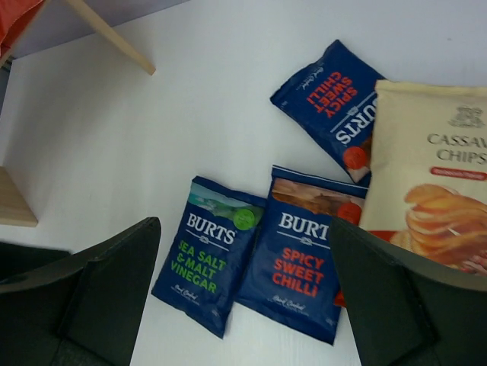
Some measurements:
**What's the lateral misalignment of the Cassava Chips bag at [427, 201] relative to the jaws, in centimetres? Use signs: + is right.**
+20

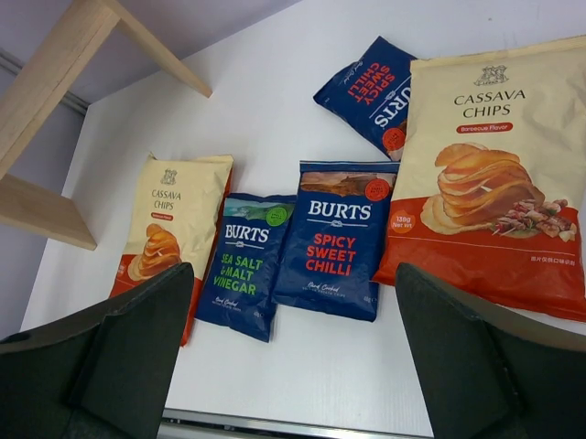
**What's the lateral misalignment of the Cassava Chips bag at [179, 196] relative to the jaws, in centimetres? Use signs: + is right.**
-18

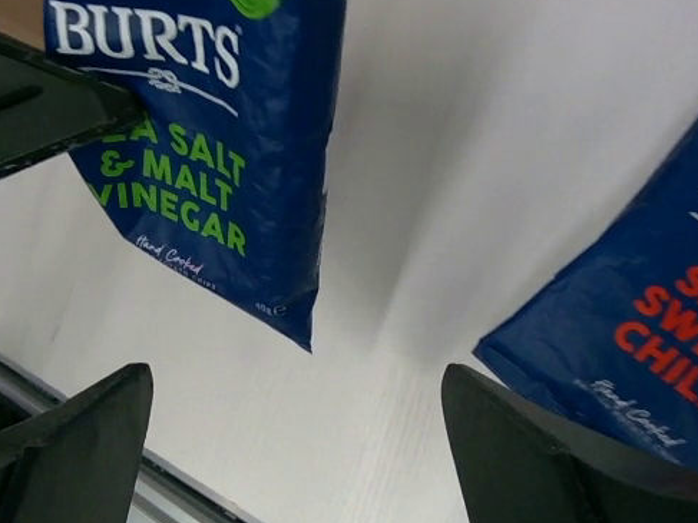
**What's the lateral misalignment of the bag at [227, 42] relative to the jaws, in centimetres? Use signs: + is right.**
-2

